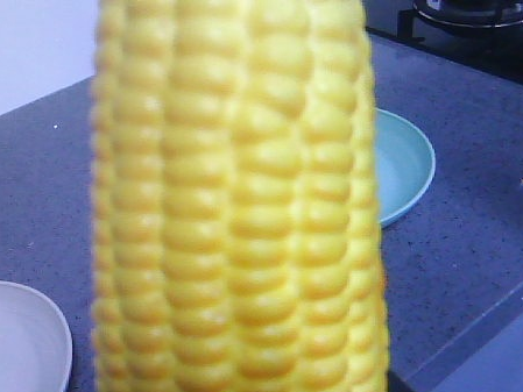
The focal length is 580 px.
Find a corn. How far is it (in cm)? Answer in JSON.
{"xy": [241, 332], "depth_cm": 7.6}
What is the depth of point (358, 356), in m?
0.083
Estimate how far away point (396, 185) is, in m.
0.525
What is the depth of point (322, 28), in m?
0.074
